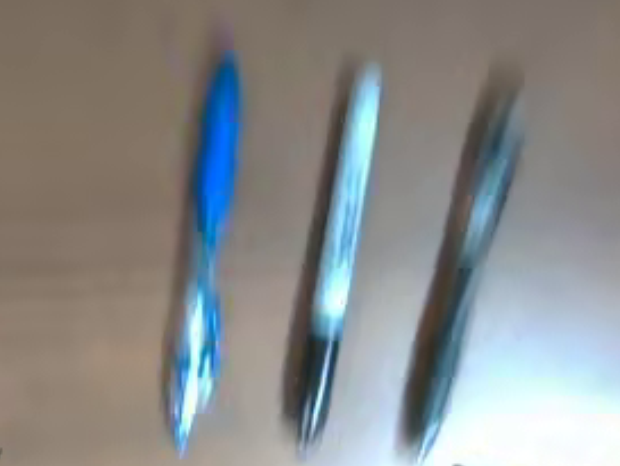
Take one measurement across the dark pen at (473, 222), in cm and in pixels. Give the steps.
Real size ≈ 16.3 cm
Edge pixels: (416, 455), (510, 77)
Size in pixels = √((510 - 416)² + (455 - 77)²) = 390 px
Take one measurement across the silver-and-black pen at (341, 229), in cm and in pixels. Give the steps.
Real size ≈ 16.1 cm
Edge pixels: (305, 449), (368, 65)
Size in pixels = √((368 - 305)² + (449 - 65)²) = 389 px
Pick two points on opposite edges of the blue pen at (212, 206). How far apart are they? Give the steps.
Real size ≈ 16.4 cm
Edge pixels: (184, 451), (231, 54)
Size in pixels = √((231 - 184)² + (451 - 54)²) = 400 px
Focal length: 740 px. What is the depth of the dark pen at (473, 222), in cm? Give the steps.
Depth = focal length · real size / size in pixels = 740 · 16.3 / 390 = 30.9 cm
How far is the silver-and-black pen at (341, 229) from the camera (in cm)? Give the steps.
Depth = focal length · real size / size in pixels = 740 · 16.1 / 389 = 30.6 cm
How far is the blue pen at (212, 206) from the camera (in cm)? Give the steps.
Depth = focal length · real size / size in pixels = 740 · 16.4 / 400 = 30.3 cm
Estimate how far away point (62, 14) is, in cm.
29.1
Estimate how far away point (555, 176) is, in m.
0.308
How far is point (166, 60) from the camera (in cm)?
29.5
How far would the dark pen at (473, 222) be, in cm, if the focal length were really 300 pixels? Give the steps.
Depth = focal length · real size / size in pixels = 300 · 16.3 / 390 = 12.5 cm
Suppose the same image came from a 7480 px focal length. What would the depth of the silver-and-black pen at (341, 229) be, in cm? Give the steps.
Depth = focal length · real size / size in pixels = 7480 · 16.1 / 389 = 309.6 cm
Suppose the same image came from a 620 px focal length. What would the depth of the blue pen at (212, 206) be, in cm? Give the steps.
Depth = focal length · real size / size in pixels = 620 · 16.4 / 400 = 25.4 cm
